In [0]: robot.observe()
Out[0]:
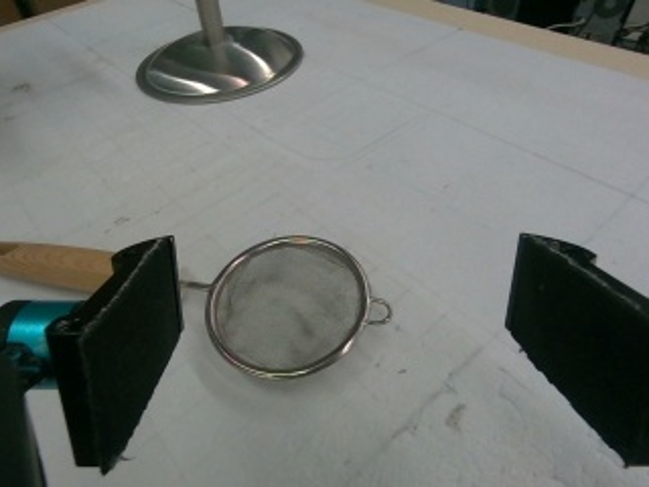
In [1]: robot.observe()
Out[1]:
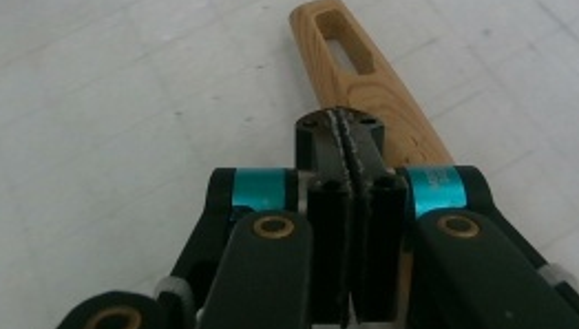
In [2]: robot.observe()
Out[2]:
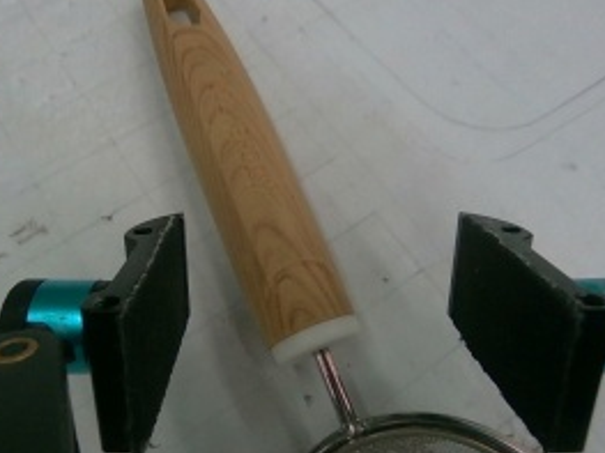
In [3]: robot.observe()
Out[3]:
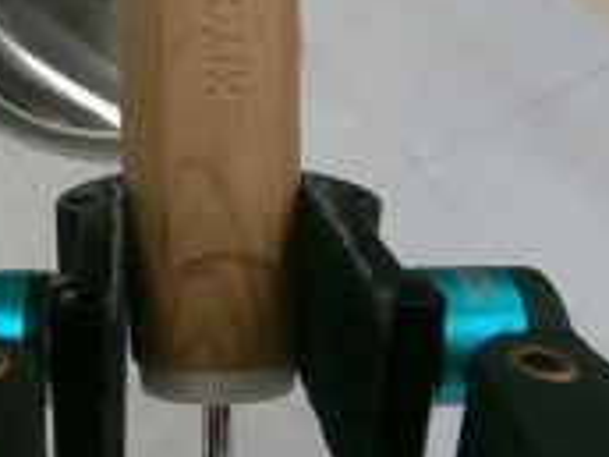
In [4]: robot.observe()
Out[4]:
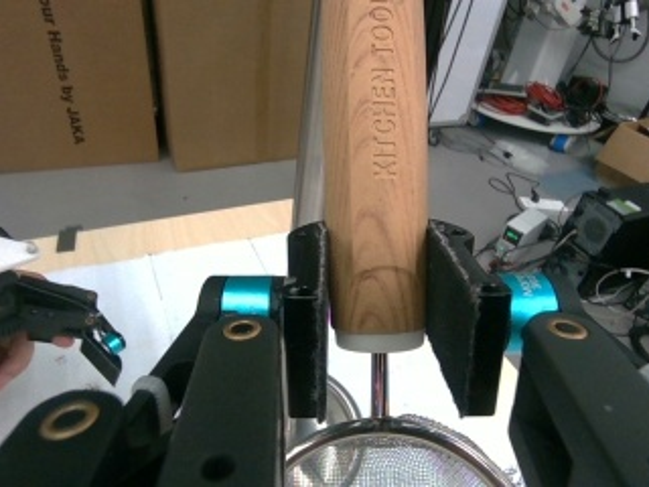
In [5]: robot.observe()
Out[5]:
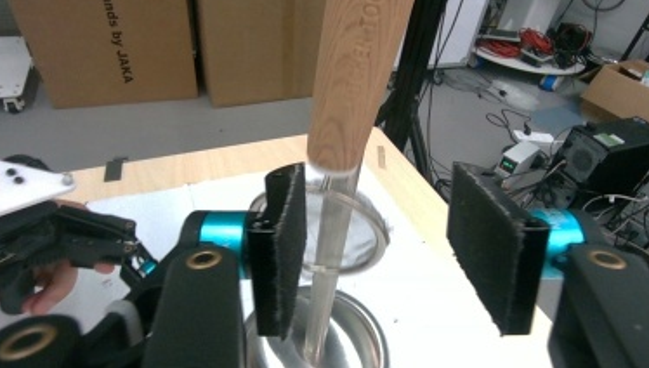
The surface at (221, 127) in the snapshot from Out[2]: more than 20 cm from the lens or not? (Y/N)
N
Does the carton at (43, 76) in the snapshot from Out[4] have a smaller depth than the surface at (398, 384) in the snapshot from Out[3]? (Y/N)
N
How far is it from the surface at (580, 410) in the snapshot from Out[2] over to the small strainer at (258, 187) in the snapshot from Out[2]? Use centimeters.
7.0 cm
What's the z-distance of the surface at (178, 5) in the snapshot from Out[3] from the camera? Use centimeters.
9.6 cm
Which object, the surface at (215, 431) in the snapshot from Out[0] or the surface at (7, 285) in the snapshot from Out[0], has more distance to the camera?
the surface at (7, 285) in the snapshot from Out[0]
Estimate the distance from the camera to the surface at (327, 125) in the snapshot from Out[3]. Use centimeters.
29.9 cm
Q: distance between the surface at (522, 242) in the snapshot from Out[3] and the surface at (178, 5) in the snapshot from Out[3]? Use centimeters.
21.0 cm
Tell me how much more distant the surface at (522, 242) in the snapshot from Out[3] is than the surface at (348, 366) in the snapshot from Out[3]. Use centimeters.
20.1 cm
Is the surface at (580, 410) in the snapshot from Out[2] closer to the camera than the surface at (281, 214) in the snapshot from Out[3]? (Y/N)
Y
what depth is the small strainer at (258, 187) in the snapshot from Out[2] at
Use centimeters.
10.9 cm
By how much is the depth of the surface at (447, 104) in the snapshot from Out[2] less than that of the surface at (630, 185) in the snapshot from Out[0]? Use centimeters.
9.6 cm
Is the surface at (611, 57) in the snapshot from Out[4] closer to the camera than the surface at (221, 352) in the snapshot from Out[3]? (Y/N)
N
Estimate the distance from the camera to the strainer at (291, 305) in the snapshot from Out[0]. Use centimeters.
19.6 cm
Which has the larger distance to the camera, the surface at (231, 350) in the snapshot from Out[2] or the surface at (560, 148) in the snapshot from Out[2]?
the surface at (560, 148) in the snapshot from Out[2]
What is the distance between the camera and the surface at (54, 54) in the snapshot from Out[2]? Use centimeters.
14.7 cm
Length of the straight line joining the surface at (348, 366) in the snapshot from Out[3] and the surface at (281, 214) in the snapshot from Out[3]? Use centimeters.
2.4 cm
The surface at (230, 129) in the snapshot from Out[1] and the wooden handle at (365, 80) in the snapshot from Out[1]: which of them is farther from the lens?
the surface at (230, 129) in the snapshot from Out[1]
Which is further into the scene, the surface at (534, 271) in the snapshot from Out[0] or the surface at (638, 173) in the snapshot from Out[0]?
the surface at (638, 173) in the snapshot from Out[0]
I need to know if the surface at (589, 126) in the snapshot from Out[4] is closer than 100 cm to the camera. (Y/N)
N
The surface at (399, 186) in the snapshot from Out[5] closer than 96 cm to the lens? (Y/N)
Y
